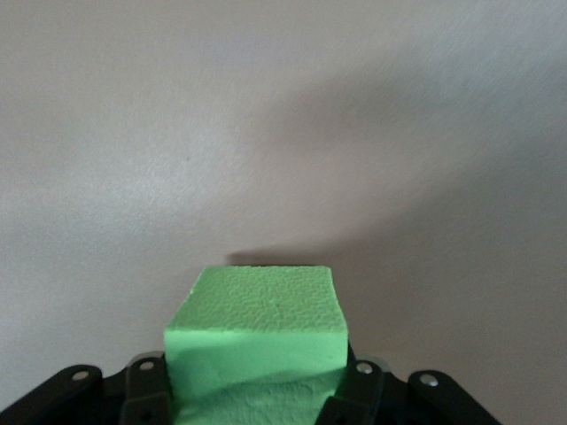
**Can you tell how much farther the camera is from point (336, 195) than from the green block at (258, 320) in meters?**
~0.05 m

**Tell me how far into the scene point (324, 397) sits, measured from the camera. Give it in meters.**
~0.12 m

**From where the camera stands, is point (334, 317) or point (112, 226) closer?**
point (334, 317)

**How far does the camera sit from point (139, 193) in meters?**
~0.18 m

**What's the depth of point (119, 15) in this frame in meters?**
~0.16 m

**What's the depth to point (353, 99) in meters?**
~0.16 m

